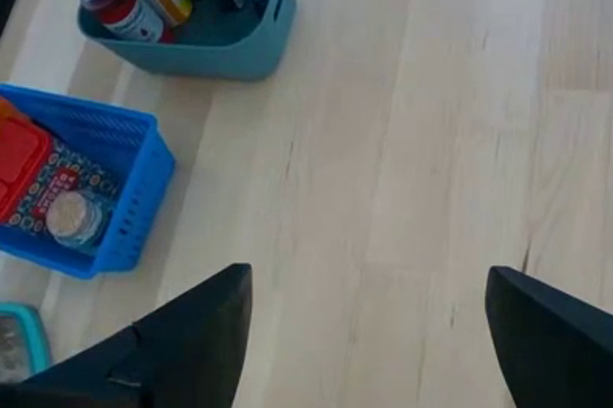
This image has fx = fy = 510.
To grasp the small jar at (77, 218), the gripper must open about 3.7 cm.
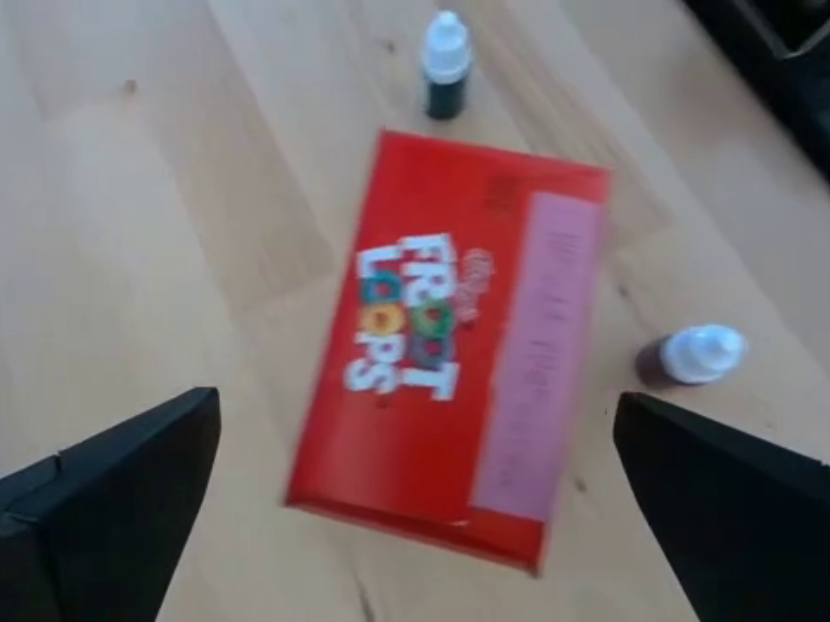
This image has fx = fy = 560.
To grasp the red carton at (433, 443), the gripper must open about 4.2 cm.
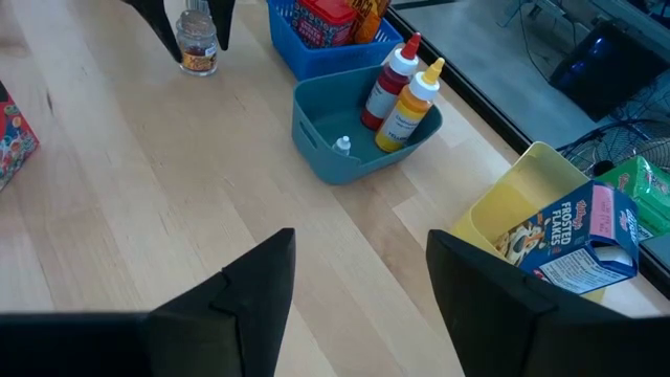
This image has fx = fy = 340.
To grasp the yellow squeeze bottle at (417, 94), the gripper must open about 3.2 cm.
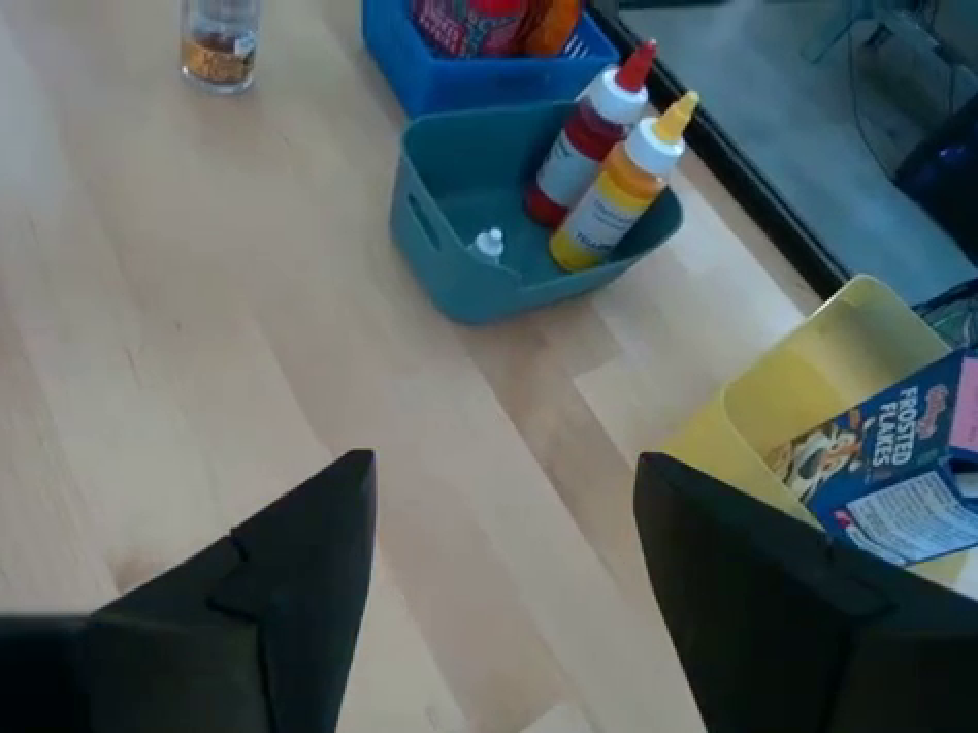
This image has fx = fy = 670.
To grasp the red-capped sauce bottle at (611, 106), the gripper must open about 2.9 cm.
